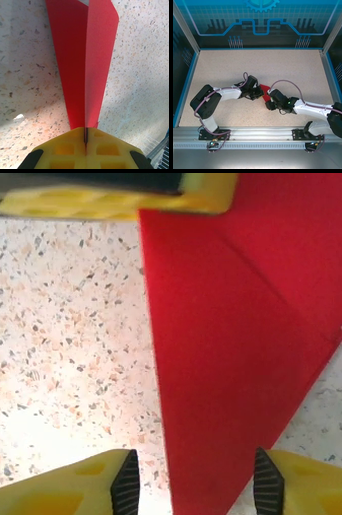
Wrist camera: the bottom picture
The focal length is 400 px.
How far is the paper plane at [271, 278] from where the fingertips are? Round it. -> approx. 7 centimeters
